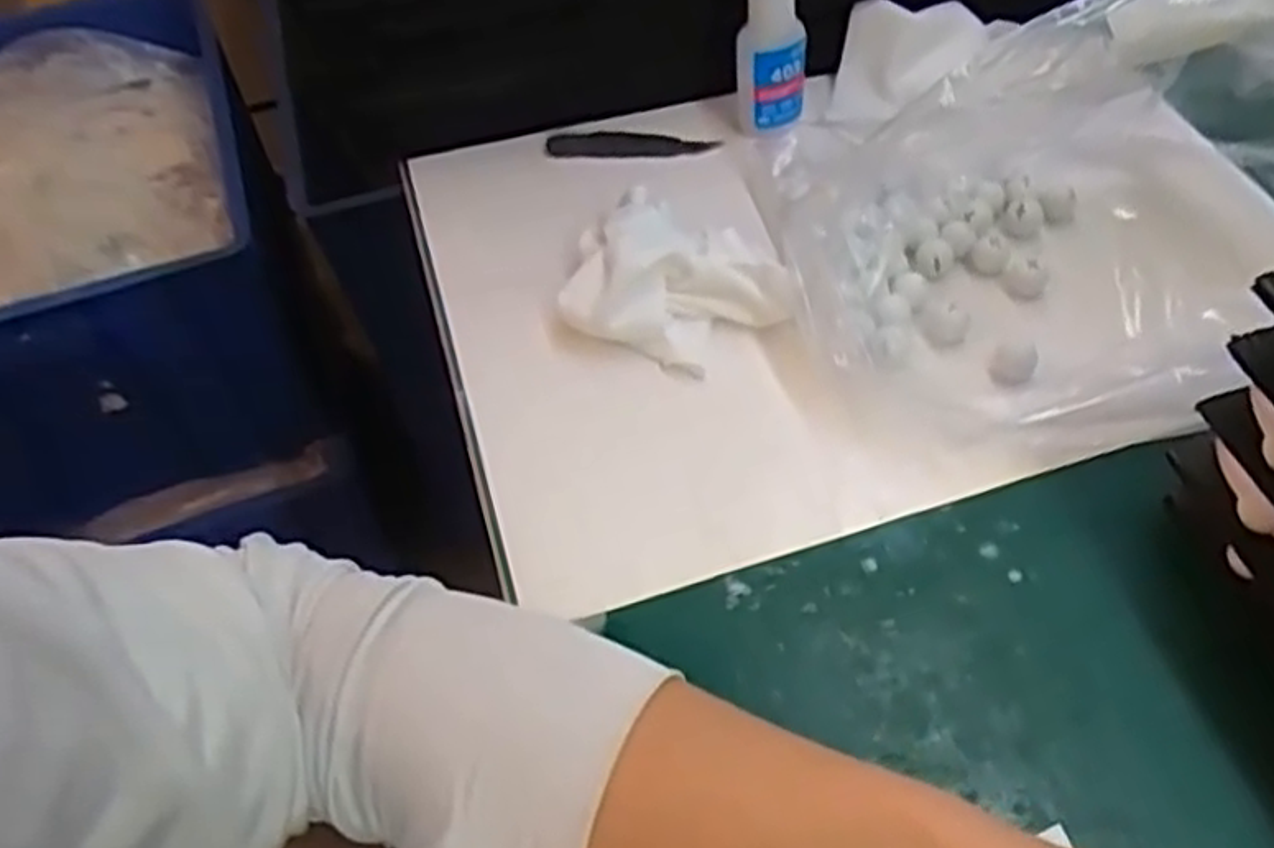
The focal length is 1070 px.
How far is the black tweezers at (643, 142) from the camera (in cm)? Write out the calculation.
Edge pixels: (544, 145), (721, 145)
True size across the line of sight: about 8.4 cm
Size in pixels = 721 - 544 = 177 px
Distance = focal length * true size / size in pixels = 1070 * 8.4 / 177 = 50.8 cm
